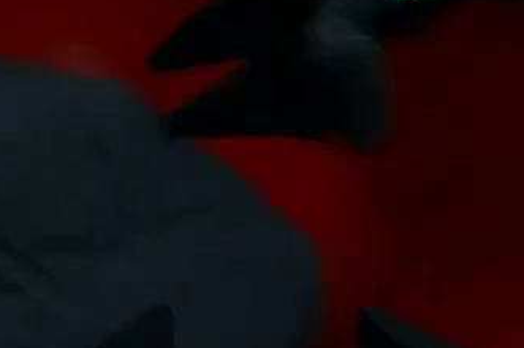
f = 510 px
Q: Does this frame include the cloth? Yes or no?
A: yes
